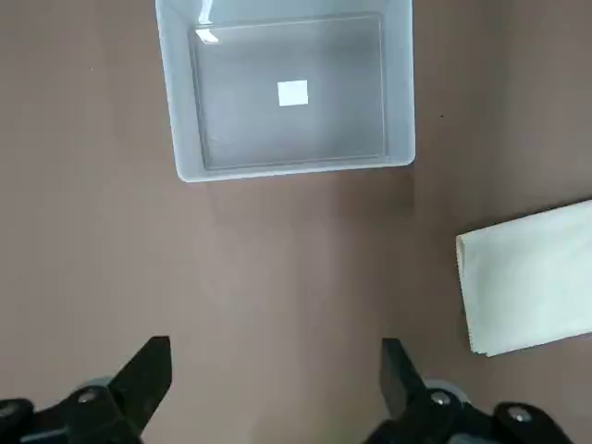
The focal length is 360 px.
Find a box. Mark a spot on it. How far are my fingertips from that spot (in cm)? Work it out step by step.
Where the fingertips would meet: pixel (278, 343), depth ≈ 15.6 cm
Box: pixel (286, 93), depth ≈ 56.5 cm
Ahead = object depth − fingertip depth = 56.5 − 15.6 = 40.9 cm
Right of the fingertips ≈ -1.0 cm
Down from the fingertips ≈ -26.1 cm
Straight-line distance = √(ahead² + right² + down²) = √(40.9² + (-1.0)² + (-26.1)²) = 48.5 cm
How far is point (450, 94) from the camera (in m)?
0.57
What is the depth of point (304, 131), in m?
0.58
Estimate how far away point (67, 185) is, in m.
0.58
